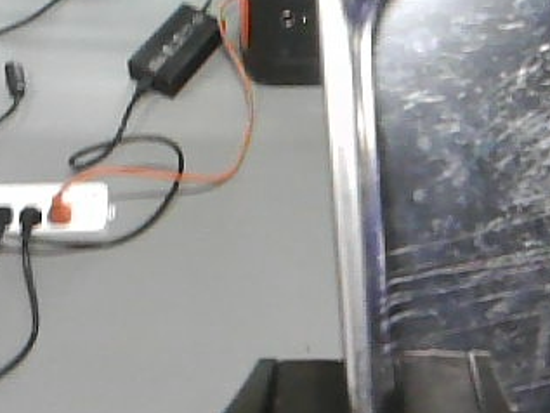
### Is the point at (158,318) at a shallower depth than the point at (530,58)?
No

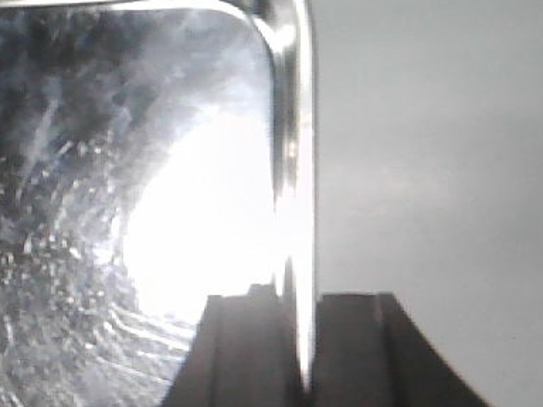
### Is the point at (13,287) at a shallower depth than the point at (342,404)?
No

